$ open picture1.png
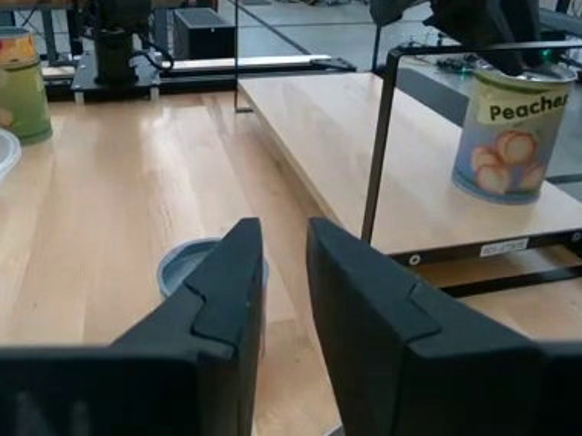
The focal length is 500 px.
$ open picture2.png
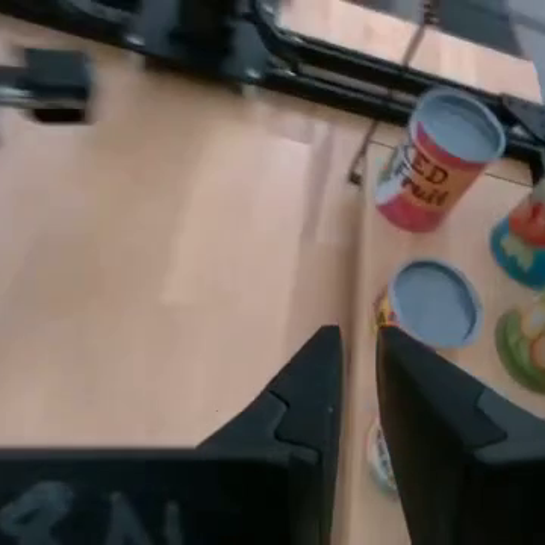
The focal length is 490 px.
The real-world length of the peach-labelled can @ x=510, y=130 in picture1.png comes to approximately 95 mm.
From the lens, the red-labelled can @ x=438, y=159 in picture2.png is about 320 mm away.
